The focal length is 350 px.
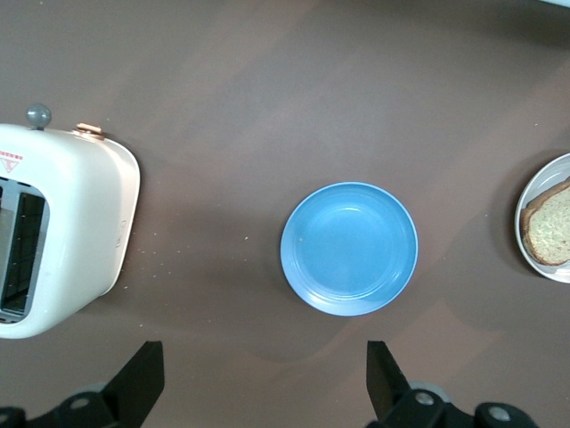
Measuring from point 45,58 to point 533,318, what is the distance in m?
0.828

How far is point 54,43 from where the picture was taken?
46.9 centimetres

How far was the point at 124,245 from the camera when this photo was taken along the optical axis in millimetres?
491

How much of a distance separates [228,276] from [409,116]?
0.358m

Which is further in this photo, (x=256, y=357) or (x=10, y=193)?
(x=256, y=357)

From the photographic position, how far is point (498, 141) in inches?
19.95

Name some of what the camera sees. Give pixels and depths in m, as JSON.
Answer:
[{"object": "toaster", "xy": [80, 224], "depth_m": 0.362}, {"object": "blue plate", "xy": [350, 247], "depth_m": 0.520}]

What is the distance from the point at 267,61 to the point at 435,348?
512 mm

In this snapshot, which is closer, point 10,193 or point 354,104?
point 10,193

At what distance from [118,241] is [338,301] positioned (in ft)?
1.077

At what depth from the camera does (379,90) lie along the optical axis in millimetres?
491

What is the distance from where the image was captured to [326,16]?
1.554ft

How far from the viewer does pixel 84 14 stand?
0.464m

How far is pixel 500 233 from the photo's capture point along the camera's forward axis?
0.529m

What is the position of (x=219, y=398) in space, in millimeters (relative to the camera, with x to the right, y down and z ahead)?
(-112, 294, 559)

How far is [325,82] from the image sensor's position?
1.597 ft

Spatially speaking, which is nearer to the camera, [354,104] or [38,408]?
[354,104]

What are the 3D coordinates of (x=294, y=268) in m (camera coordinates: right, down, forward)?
(0.009, 0.076, 0.516)
